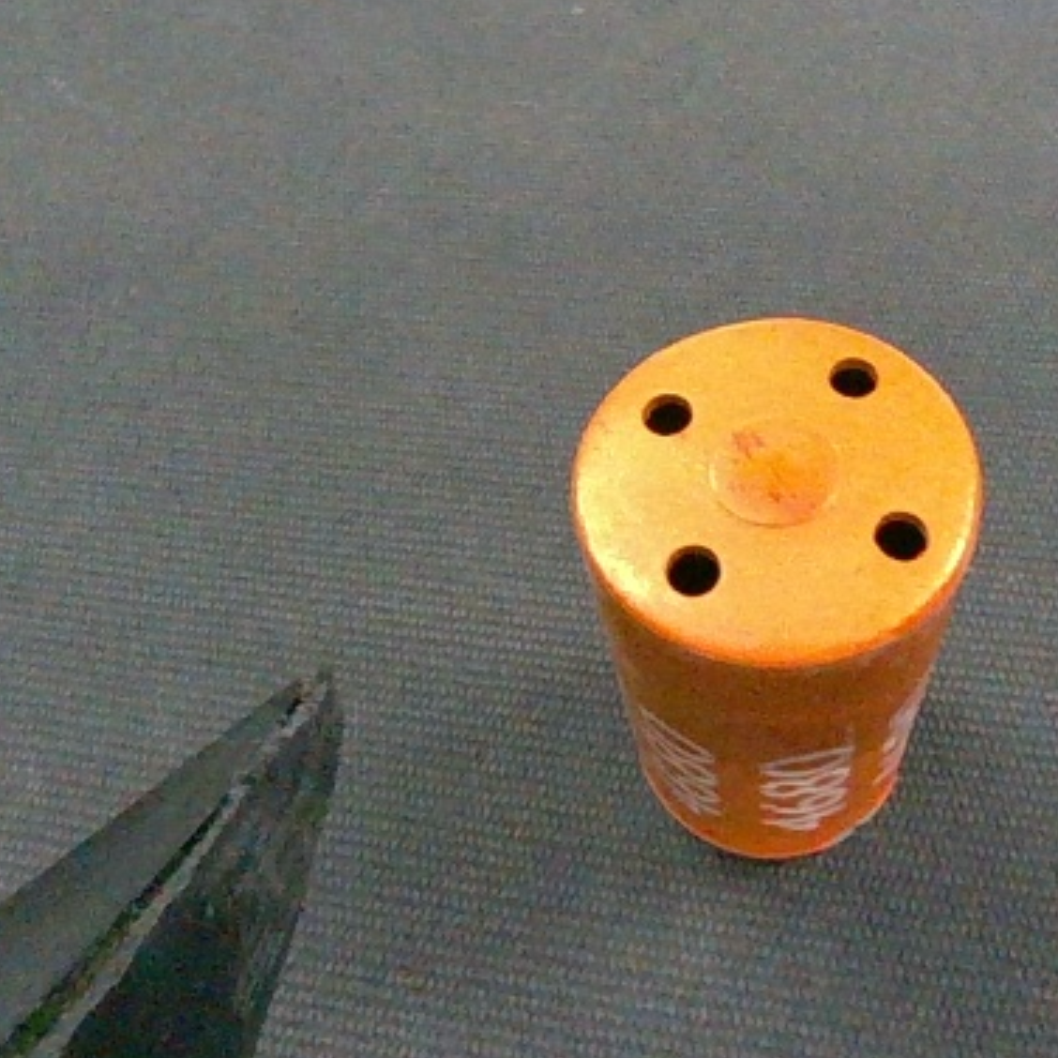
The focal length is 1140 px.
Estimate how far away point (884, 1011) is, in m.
0.168
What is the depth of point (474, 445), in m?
0.233
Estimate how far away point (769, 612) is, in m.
0.117
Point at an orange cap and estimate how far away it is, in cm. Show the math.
Location: (778, 479)
Edges: (611, 633), (976, 531)
Apparent span = √((976 − 611)² + (633 − 531)²) = 379 px
Actual span ≈ 4.1 cm
Depth = focal length × actual span / apparent span = 1140 × 4.1 / 379 = 12.3 cm
